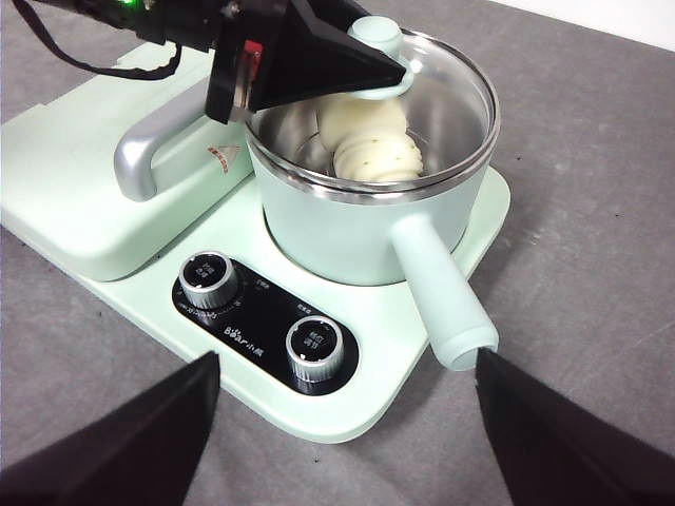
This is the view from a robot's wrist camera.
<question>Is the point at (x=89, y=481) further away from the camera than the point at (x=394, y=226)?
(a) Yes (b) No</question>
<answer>(b) No</answer>
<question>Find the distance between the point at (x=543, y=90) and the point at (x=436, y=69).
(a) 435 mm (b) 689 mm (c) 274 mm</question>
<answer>(c) 274 mm</answer>
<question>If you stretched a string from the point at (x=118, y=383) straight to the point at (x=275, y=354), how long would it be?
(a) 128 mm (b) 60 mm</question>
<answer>(a) 128 mm</answer>
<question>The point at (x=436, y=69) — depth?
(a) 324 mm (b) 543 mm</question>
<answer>(a) 324 mm</answer>
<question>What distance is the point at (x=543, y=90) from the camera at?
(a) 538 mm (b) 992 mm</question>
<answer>(a) 538 mm</answer>
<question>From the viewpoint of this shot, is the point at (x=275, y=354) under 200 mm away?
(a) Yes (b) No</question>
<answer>(b) No</answer>
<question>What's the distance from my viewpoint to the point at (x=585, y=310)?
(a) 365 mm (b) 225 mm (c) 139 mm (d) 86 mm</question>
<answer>(a) 365 mm</answer>
